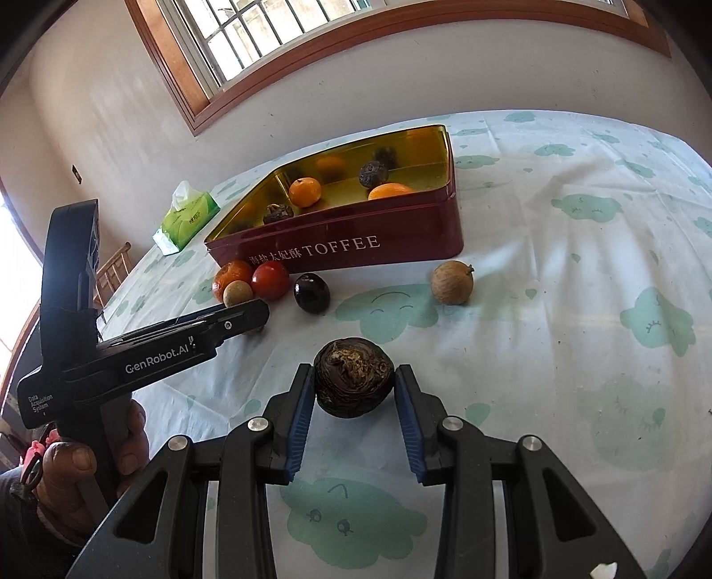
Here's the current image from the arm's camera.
- Estimate the camera's range to point (380, 216). Measure in centimetres. Reply in plain English.
- Approximately 16.9cm.
- Check: point (178, 306) nearer than 40cm to camera? Answer yes or no.
- Yes
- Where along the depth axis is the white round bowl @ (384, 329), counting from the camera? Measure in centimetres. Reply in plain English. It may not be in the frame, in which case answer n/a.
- n/a
- Locate a red TOFFEE tin and estimate the distance from the camera (centimetres). It may not be in the frame, in which case answer n/a.
- (356, 249), 19.7cm
